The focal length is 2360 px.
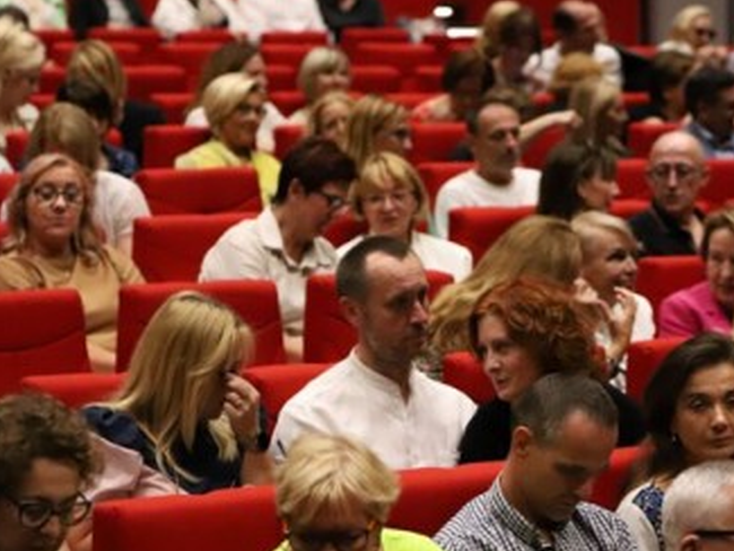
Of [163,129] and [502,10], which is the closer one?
[163,129]

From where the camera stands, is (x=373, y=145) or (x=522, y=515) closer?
(x=522, y=515)

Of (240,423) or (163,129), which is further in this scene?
(163,129)

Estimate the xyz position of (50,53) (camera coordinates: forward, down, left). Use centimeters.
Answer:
(942, -88, 125)

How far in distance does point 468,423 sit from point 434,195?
8.70 feet

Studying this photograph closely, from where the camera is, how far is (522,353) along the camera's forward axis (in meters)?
3.81

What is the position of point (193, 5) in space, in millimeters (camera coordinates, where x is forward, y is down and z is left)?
(10465, -1187, 764)

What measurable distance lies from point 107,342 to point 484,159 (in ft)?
5.33

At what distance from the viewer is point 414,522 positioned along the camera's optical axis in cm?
341

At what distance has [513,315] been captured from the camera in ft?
12.5

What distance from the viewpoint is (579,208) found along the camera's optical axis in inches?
223

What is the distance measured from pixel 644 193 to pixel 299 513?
4072mm

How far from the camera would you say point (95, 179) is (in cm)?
578

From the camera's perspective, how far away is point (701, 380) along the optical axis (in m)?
3.56

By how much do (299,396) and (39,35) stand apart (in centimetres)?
582

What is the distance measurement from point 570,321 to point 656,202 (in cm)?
210

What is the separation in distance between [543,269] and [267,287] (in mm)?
686

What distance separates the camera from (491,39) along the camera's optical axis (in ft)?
27.9

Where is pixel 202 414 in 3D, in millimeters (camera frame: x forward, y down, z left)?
(3769, 221, 262)

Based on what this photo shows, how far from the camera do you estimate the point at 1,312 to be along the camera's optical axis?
465 cm

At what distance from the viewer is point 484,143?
20.8 feet

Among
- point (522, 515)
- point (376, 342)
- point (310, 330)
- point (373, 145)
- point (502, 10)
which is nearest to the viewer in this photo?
point (522, 515)

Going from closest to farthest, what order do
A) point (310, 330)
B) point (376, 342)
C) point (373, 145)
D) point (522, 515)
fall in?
1. point (522, 515)
2. point (376, 342)
3. point (310, 330)
4. point (373, 145)
